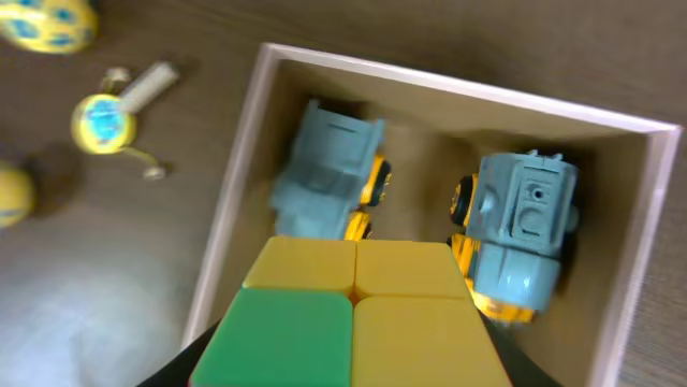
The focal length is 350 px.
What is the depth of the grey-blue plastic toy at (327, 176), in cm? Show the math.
Physical size: about 4.5 cm
Edges: (288, 161), (362, 189)
Apparent size = sqrt((362 - 288)^2 + (189 - 161)^2) = 79 px
Distance from the camera = focal length * physical size / apparent size = 350 * 4.5 / 79 = 19.9 cm
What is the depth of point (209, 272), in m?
0.180
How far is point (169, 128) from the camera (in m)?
0.297
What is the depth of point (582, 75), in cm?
24.7
